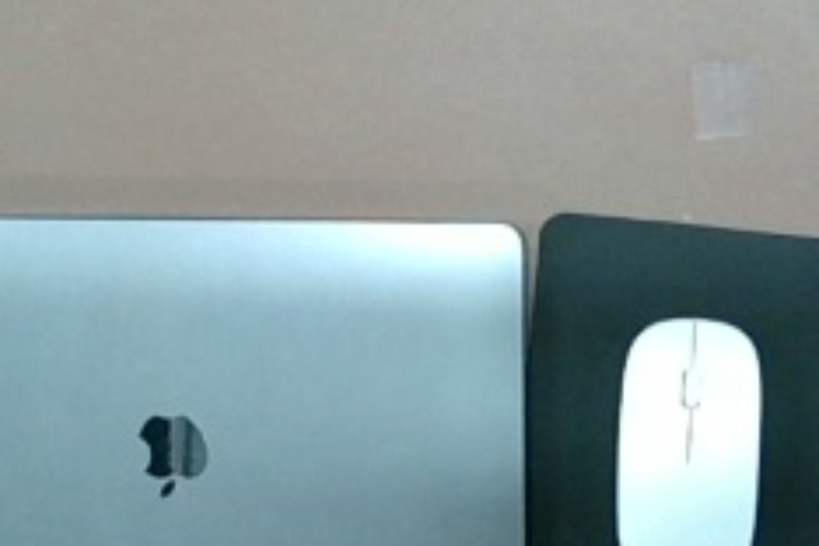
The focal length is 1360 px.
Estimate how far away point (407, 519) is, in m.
0.587
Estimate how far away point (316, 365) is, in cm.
57.8
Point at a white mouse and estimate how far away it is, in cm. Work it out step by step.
Location: (691, 411)
Endpoints: (621, 449), (757, 449)
Apparent size = 757 - 621 = 136 px
True size ≈ 5.7 cm
Depth = focal length · true size / apparent size = 1360 · 5.7 / 136 = 57.0 cm
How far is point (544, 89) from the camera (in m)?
0.559
